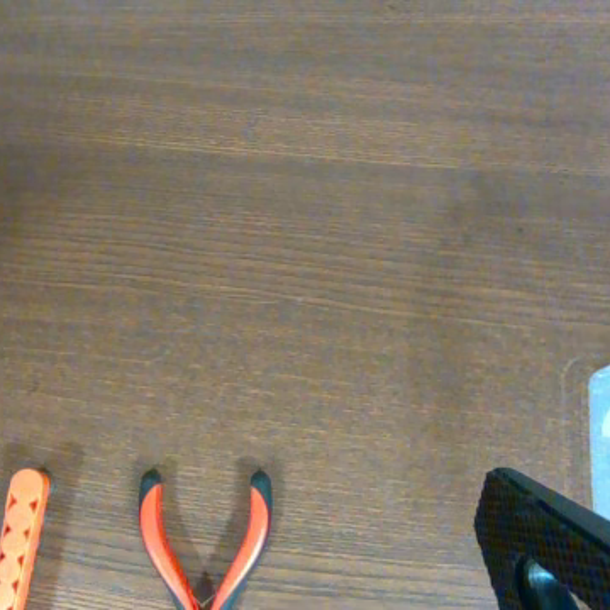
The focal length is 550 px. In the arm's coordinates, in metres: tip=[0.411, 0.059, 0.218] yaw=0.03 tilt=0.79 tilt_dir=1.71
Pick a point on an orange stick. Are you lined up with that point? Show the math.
Orange stick: at (29, 483)
Going straight down, the gripper lands at: (264, 497)
Error right in the image ~ -0.129 m
Error up in the image ~ 0.006 m
Image right, in the arm's axes = (cos(yaw), sin(yaw)) = (cos(0.03), sin(0.03)) = (1.000, 0.030)
Image up, in the arm's axes = (-sin(yaw), cos(yaw)) = (-0.030, 1.000)
Move = error right * image right + error up * image up = -0.129 * (1.000, 0.030) + 0.006 * (-0.030, 1.000) = (-0.129, 0.002) m
Target = tip + move = (0.411, 0.059) + (-0.129, 0.002) = (0.282, 0.061) m
Length of the move = sqrt((-0.129)**2 + 0.002**2) = 0.129 m
Lined up (within 0.02 m)? 0.129 >= 0.02, so no
